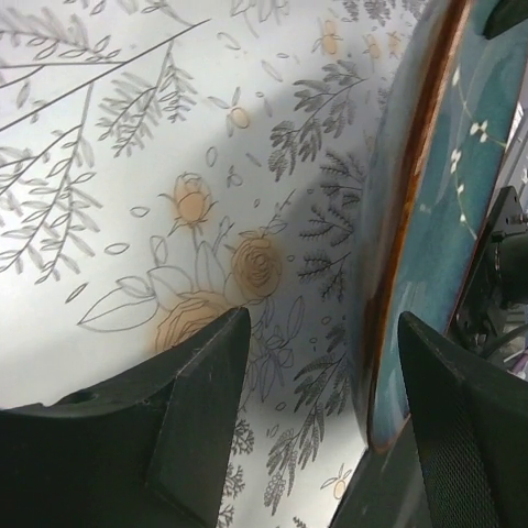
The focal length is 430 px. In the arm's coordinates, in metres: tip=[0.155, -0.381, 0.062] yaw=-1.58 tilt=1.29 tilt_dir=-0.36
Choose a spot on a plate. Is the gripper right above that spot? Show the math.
Plate: at (447, 123)
Going straight down, the gripper lands at: (244, 328)
Error right in the image ≈ 0.052 m
Error up in the image ≈ 0.090 m
Image right, in the arm's axes = (cos(yaw), sin(yaw)) = (cos(-1.58), sin(-1.58)) = (-0.009, -1.000)
Image up, in the arm's axes = (-sin(yaw), cos(yaw)) = (1.000, -0.009)
Move = error right × image right + error up × image up = 0.052 × (-0.009, -1.000) + 0.090 × (1.000, -0.009) = (0.090, -0.053) m
New position = tip + move = (0.155, -0.381) + (0.090, -0.053) = (0.245, -0.434) m
Length of the move = √(0.090² + (-0.053)²) = 0.104 m
Lined up (within 0.02 m)? 0.104 ≥ 0.02, so no
